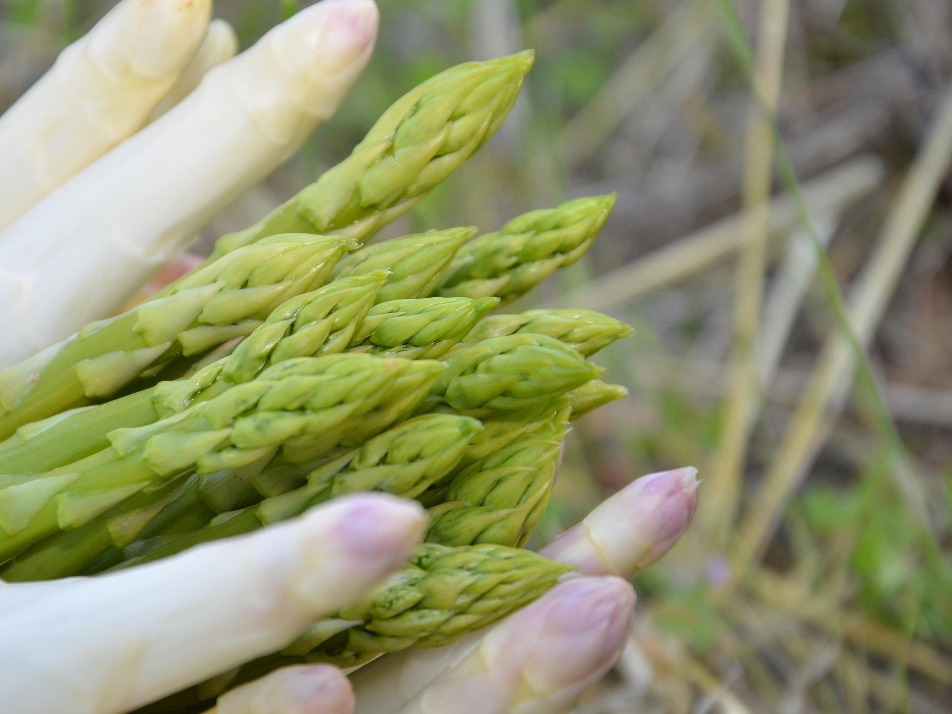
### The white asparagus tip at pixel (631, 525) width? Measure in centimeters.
~1.4 centimetres.

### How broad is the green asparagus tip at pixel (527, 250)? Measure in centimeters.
~1.3 centimetres.

